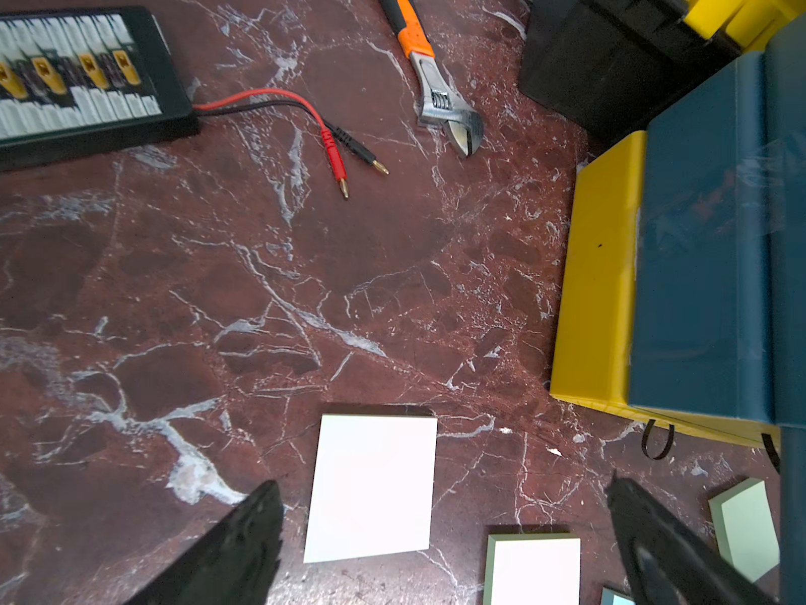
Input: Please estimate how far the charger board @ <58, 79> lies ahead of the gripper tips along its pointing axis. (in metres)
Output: 0.147 m.
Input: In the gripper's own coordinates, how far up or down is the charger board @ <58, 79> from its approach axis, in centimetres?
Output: 10.6 cm up.
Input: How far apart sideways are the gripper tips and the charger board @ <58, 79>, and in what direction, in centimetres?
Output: 20.5 cm left.
